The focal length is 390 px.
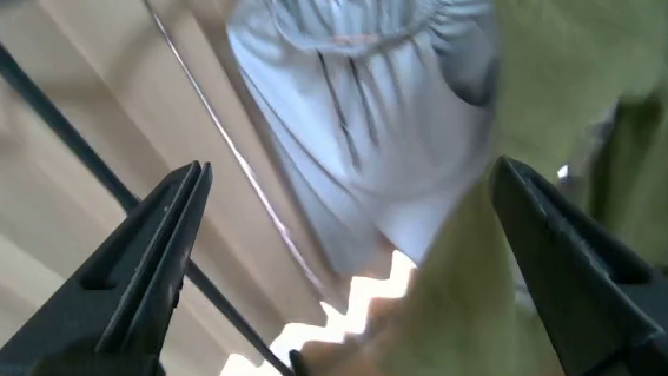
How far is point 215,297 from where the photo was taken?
607 millimetres

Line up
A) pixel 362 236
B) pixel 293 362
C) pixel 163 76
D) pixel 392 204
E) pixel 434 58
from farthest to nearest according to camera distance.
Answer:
pixel 293 362 > pixel 362 236 > pixel 392 204 > pixel 163 76 > pixel 434 58

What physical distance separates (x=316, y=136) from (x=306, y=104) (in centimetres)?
6.1

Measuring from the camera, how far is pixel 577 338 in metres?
0.11

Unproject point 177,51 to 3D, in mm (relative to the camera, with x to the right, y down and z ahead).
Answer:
(-222, -194, 528)

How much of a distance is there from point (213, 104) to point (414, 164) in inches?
12.84

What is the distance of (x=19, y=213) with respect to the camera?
1.776ft

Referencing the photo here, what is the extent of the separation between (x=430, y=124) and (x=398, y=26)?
13.4 centimetres

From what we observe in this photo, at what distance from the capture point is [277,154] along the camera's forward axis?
27.60 inches

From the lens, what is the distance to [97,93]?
53.5 centimetres

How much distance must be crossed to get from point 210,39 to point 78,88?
194mm

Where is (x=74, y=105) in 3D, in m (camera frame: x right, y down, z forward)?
(-0.358, -0.114, 0.508)

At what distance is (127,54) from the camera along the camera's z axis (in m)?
0.52

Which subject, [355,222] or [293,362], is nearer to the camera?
[355,222]

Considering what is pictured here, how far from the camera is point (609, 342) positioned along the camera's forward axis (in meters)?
0.10

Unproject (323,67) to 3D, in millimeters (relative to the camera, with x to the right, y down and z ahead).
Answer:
(-16, -168, 529)

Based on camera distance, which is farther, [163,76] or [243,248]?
[243,248]

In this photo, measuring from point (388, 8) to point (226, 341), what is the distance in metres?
0.91

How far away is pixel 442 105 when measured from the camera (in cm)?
48.1

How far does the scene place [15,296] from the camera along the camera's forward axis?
64.0cm

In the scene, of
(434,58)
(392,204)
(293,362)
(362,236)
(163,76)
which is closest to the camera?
(434,58)

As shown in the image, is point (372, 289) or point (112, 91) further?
point (372, 289)

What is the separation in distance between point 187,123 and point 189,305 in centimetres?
47.8
